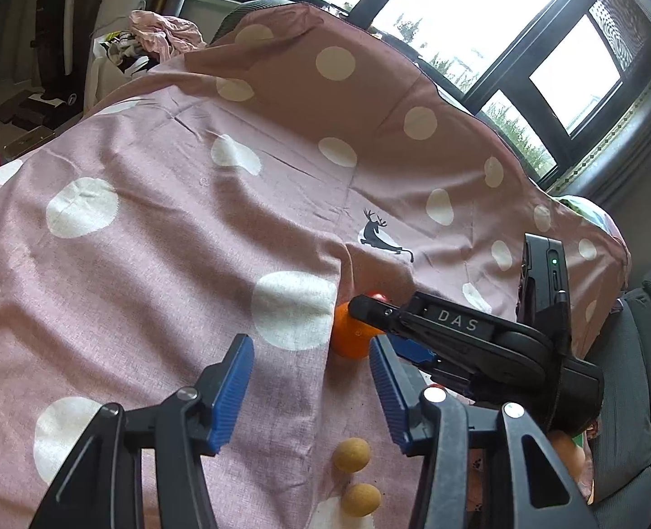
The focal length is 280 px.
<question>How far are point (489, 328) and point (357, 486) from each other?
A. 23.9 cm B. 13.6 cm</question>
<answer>B</answer>
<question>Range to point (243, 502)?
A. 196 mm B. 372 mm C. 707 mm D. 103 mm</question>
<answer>D</answer>
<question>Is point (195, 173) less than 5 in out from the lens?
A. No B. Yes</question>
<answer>A</answer>
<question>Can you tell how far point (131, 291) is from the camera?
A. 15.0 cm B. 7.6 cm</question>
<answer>A</answer>
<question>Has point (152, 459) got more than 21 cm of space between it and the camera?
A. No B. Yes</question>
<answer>A</answer>
